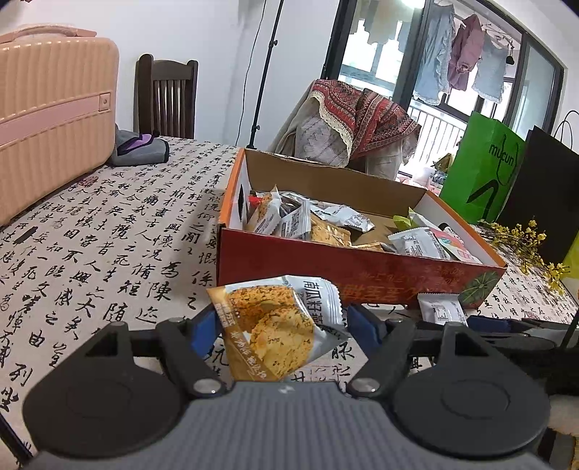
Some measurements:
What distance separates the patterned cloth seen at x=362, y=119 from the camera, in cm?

101.1

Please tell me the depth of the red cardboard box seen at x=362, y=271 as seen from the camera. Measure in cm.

21.8

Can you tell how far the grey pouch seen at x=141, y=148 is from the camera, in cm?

46.2

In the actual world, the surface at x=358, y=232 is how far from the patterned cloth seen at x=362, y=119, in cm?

83.0

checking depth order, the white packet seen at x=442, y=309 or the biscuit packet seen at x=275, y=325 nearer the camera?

biscuit packet

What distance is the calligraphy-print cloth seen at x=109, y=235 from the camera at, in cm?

25.5

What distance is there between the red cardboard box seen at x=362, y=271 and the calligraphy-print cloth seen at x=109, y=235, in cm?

26.6

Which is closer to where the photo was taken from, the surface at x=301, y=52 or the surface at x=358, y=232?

surface at x=358, y=232

